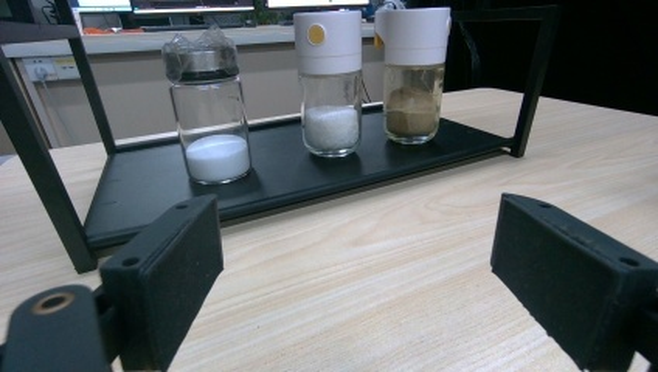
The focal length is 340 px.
Operator: Seen from the camera, which is farther off, the spot at (556, 192) or the spot at (331, 273)?
Robot: the spot at (556, 192)
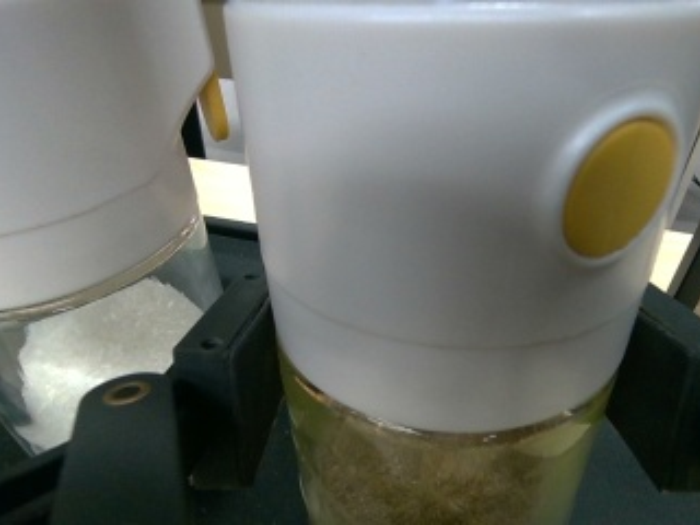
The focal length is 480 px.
Operator: Seen from the camera, which is farther off, the spot at (552, 68) or the spot at (130, 191)?
Robot: the spot at (130, 191)
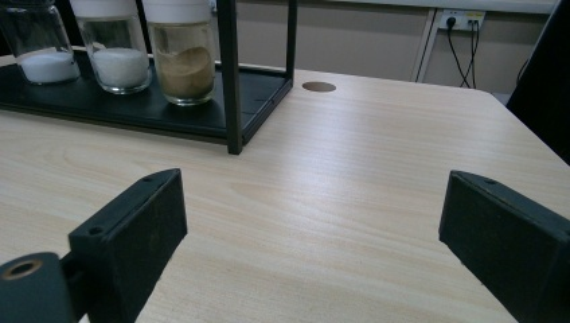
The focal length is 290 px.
Operator: Seen from the camera, which is farther off, the spot at (28, 24) or the spot at (113, 156)?
Robot: the spot at (28, 24)
